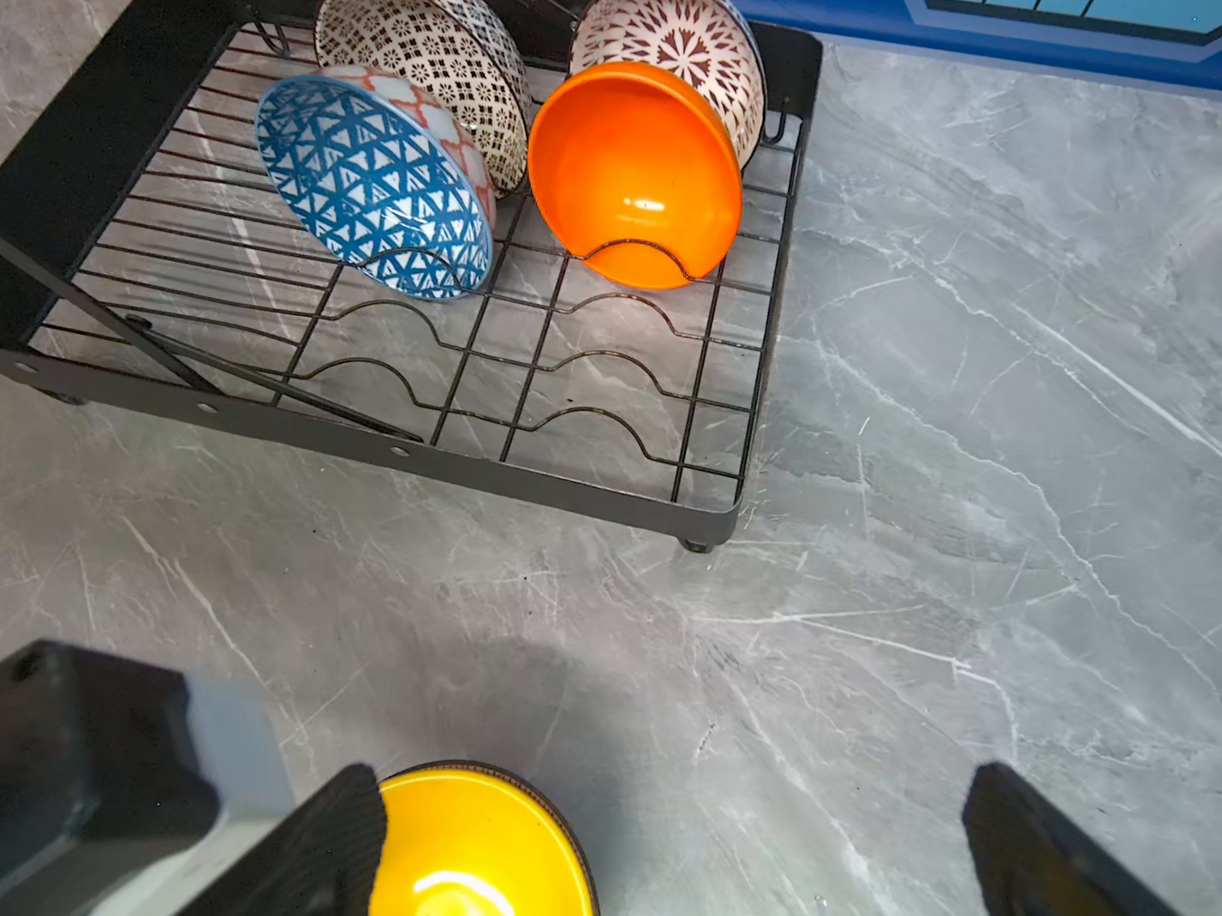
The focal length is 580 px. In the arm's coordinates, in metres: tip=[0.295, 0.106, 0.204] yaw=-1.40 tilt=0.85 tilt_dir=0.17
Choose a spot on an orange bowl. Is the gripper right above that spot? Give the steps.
Orange bowl: pixel (632, 162)
Spot straight below the gripper: (689, 746)
Gap right in the picture ≈ -0.033 m
Gap up in the picture ≈ 0.283 m
Picture right, in the arm's axes = (cos(yaw), sin(yaw)) = (cos(-1.40), sin(-1.40)) = (0.170, -0.985)
Picture up, in the arm's axes = (-sin(yaw), cos(yaw)) = (0.985, 0.170)
Move = gap right × picture right + gap up × picture up = -0.033 × (0.170, -0.985) + 0.283 × (0.985, 0.170) = (0.273, 0.081) m
New position = tip + move = (0.295, 0.106) + (0.273, 0.081) = (0.568, 0.187) m
Length of the move = √(0.273² + 0.081²) = 0.285 m
Lined up (within 0.02 m)? 0.285 ≥ 0.02, so no
